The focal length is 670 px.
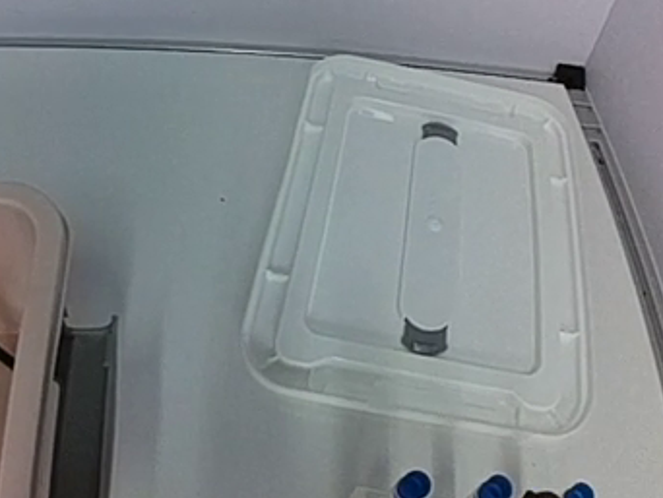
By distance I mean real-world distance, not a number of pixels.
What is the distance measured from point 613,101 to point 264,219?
13.61 inches

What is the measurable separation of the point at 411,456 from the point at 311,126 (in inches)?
9.99

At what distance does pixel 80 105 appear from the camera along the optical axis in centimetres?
48.5

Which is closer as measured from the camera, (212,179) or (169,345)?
(169,345)

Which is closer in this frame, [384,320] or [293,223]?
[384,320]

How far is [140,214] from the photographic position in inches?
17.08

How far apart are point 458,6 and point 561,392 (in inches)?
13.44

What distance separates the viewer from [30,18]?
1.736 ft

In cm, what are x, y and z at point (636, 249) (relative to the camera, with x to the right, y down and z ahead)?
(24.4, 0.3, 49.6)

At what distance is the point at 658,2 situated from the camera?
0.484 meters

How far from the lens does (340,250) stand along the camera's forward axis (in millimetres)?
436

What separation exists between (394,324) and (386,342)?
1.4 cm

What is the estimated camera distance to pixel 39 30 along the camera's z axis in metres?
0.541

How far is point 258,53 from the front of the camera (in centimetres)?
55.2

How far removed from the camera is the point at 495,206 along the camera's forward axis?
47.7 cm

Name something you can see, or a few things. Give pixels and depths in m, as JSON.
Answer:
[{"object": "white rectangular lid", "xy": [429, 237], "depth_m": 0.452}]

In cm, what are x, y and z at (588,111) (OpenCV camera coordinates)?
(24.5, -12.5, 59.1)

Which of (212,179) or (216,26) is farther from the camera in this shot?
(216,26)
